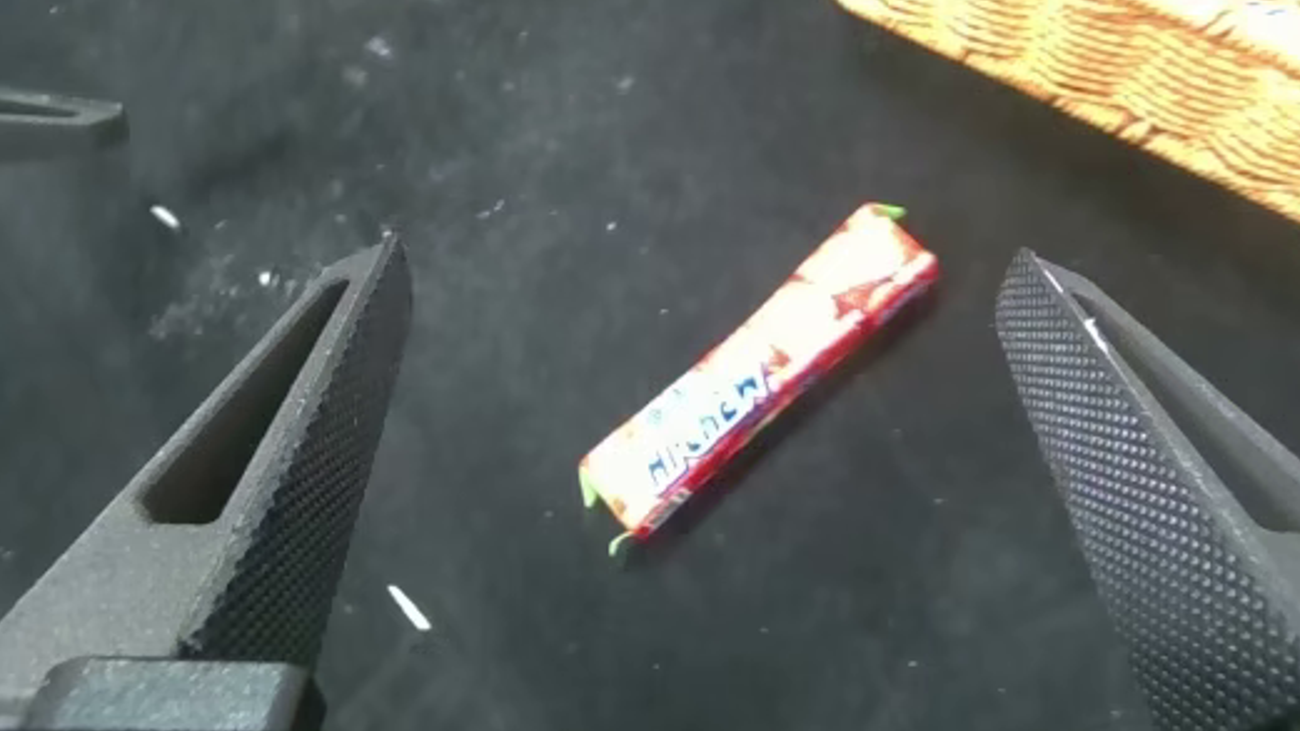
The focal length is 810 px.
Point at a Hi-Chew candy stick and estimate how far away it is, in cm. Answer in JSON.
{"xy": [867, 270], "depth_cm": 25.1}
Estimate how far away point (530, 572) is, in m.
0.27
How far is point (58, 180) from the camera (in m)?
0.39
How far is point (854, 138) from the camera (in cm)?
28.3
